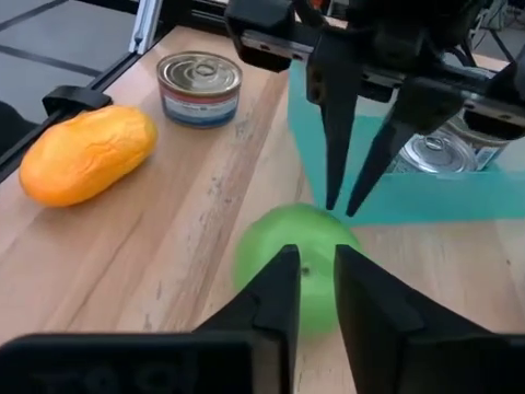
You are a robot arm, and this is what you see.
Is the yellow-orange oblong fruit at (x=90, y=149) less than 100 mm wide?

yes

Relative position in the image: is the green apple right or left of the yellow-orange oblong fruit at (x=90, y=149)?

right

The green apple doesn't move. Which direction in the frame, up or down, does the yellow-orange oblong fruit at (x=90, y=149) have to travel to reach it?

down

